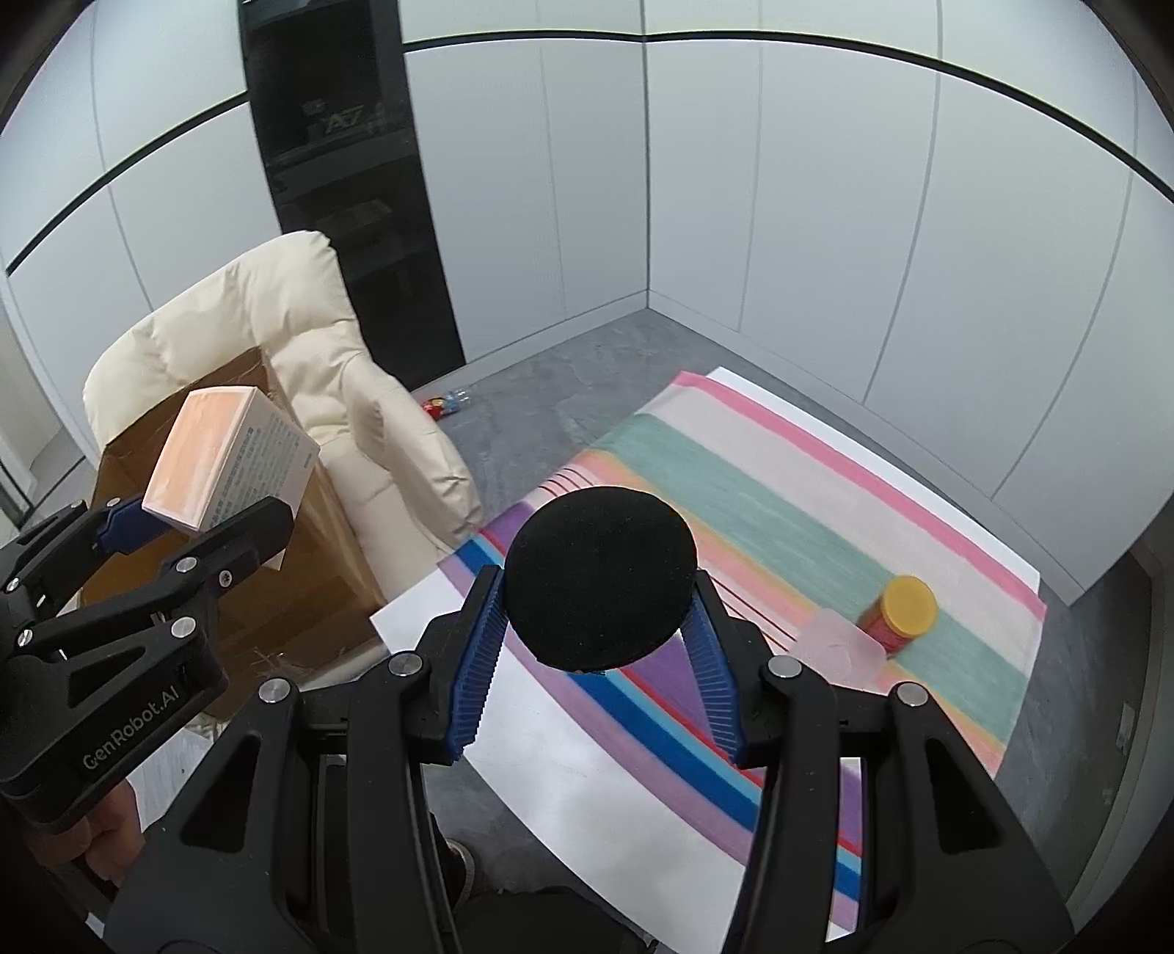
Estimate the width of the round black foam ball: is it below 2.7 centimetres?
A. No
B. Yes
A

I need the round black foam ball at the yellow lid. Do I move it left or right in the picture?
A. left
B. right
B

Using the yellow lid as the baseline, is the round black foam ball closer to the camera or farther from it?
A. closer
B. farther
A

